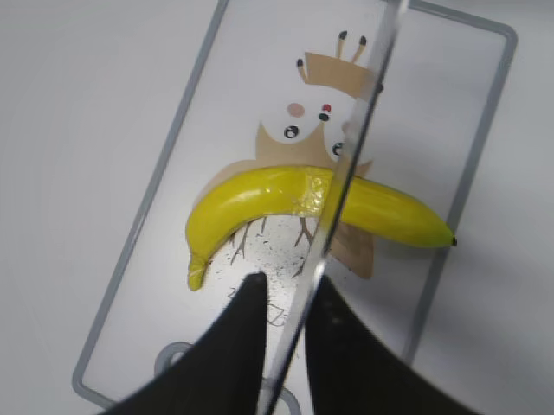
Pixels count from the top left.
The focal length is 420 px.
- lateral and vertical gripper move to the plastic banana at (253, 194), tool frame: Left 2.1 centimetres, then down 2.7 centimetres
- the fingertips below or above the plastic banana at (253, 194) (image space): Below
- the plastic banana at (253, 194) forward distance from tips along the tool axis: 16.4 centimetres
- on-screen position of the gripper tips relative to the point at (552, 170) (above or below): Below
